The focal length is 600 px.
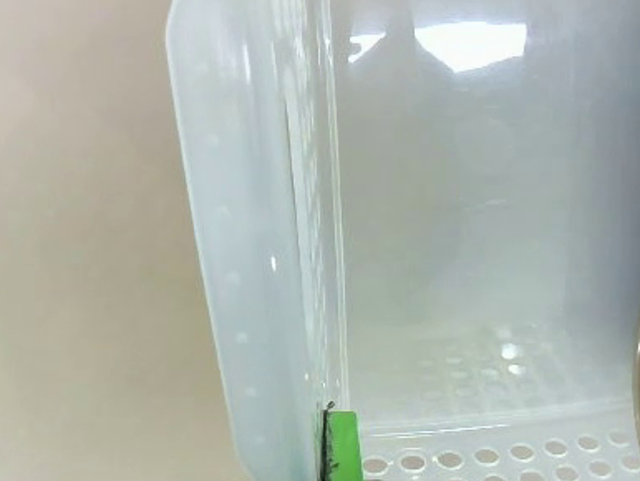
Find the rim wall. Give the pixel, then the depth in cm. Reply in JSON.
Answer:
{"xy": [269, 297], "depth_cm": 9.0}

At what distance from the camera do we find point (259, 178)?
8.5cm

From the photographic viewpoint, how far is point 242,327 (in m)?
0.090

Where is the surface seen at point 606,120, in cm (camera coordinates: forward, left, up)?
(16.8, -8.8, 3.8)

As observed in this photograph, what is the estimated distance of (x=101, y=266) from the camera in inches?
8.50

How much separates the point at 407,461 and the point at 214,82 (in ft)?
0.574

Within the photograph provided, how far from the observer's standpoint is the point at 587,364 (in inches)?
8.29

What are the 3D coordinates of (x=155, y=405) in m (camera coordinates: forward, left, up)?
(0.242, 0.070, -0.070)

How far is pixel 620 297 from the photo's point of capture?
7.80 inches

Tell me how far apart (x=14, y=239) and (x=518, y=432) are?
0.694ft

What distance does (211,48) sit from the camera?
78 mm

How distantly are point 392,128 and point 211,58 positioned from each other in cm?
10.9

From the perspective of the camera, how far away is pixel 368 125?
0.598ft

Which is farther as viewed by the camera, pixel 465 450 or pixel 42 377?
pixel 42 377

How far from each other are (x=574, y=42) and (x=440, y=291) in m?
0.093

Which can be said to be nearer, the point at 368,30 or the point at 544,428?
the point at 368,30

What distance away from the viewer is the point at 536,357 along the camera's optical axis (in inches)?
8.31

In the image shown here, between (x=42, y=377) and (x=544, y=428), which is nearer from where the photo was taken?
(x=544, y=428)
